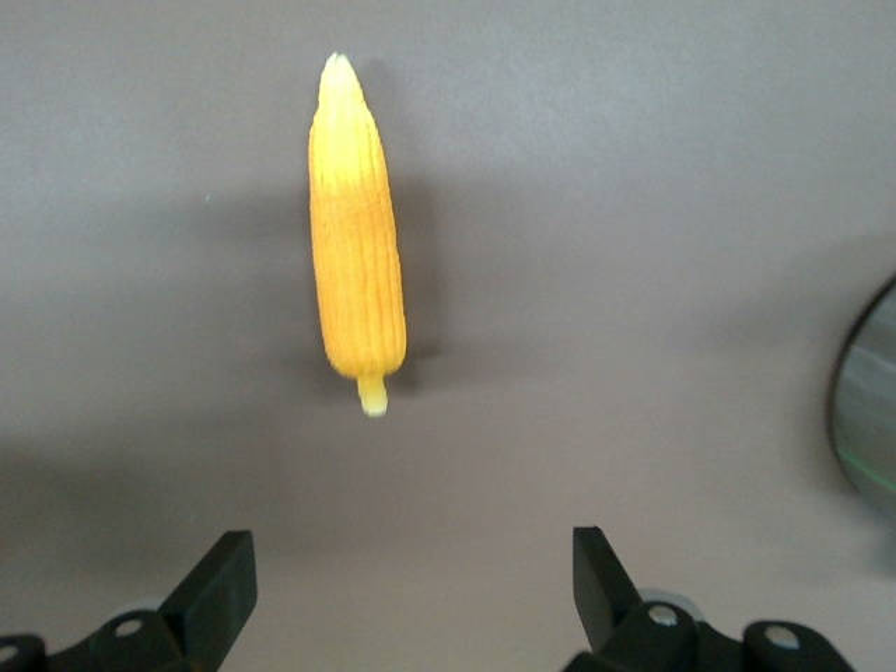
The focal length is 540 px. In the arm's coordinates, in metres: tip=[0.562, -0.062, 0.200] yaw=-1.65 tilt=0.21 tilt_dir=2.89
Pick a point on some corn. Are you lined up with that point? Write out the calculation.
Corn: at (353, 220)
Going straight down, the gripper lands at: (442, 333)
Gap right in the picture ≈ -0.046 m
Gap up in the picture ≈ 0.077 m
Picture right, in the arm's axes = (cos(yaw), sin(yaw)) = (cos(-1.65), sin(-1.65)) = (-0.079, -0.997)
Picture up, in the arm's axes = (-sin(yaw), cos(yaw)) = (0.997, -0.079)
Move = gap right × picture right + gap up × picture up = -0.046 × (-0.079, -0.997) + 0.077 × (0.997, -0.079) = (0.080, 0.040) m
Goal = tip + move = (0.562, -0.062) + (0.080, 0.040) = (0.642, -0.022) m
Length of the move = √(0.080² + 0.040²) = 0.089 m
Lined up (within 0.02 m)? 0.089 ≥ 0.02, so no
